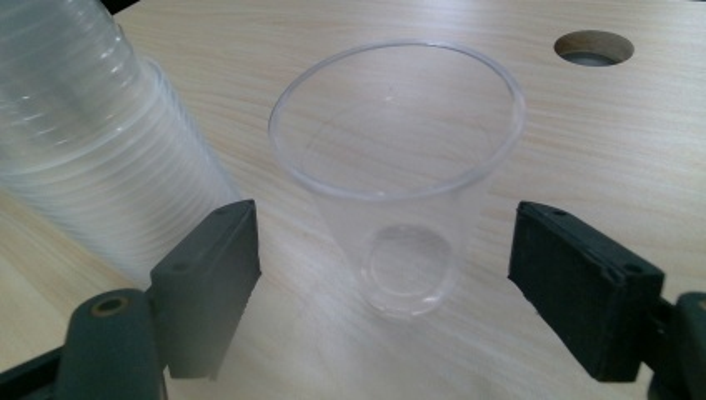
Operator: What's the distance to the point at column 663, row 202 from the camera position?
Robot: 17.2 centimeters
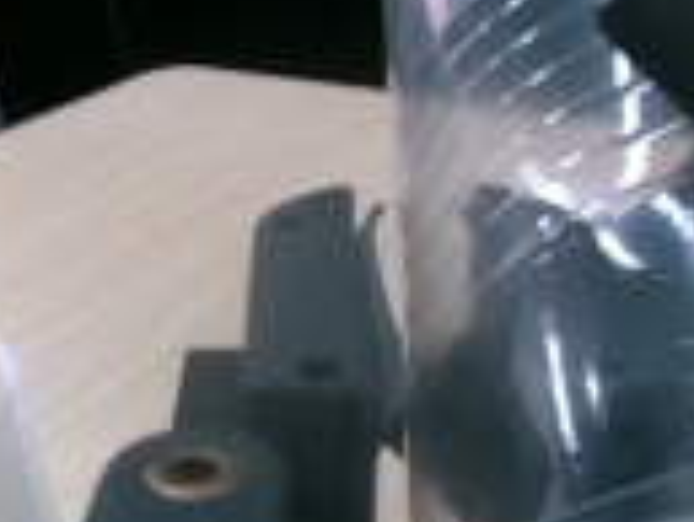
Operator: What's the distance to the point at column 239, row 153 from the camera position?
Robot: 55.7 centimeters
